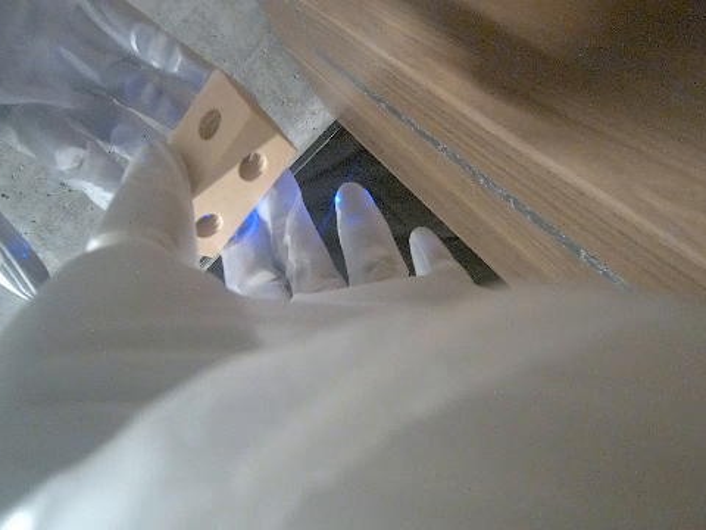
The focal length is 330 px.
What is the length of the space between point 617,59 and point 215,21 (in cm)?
67.1

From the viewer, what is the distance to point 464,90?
0.237 meters

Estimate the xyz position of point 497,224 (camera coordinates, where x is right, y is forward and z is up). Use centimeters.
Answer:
(15.3, 36.9, 3.9)

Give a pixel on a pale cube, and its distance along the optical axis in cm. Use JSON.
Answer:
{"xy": [227, 155], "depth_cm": 10.6}

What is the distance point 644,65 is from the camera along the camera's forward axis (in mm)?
128

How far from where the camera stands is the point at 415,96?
308mm

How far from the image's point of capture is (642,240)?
0.647ft

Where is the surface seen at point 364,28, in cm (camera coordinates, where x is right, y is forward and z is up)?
(0.8, 29.8, 19.2)

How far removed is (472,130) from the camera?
0.870ft

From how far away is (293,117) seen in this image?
78.7cm

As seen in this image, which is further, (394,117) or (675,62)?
(394,117)

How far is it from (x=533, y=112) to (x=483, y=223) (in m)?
0.225

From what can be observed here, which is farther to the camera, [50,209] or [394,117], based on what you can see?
[50,209]

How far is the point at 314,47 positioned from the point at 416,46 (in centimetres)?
29.0

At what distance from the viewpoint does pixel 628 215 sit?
0.190 metres

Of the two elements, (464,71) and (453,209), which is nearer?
(464,71)

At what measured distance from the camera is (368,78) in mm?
379
